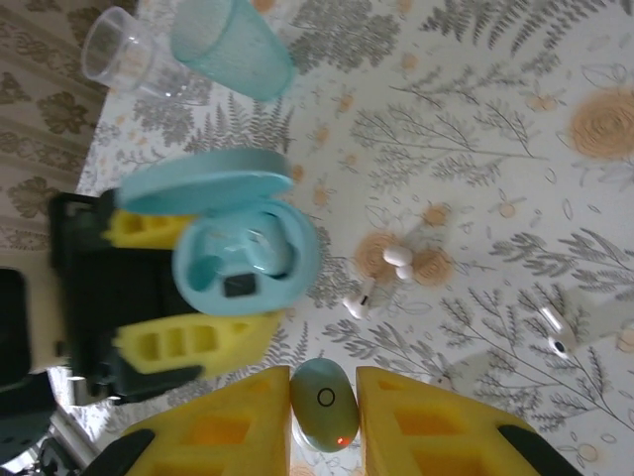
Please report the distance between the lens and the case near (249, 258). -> 13.6 cm
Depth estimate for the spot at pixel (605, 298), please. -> 22.4 cm
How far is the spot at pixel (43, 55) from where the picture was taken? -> 57.4 cm
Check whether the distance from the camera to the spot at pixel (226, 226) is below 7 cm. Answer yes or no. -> No
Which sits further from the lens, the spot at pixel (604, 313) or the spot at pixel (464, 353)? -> The spot at pixel (464, 353)
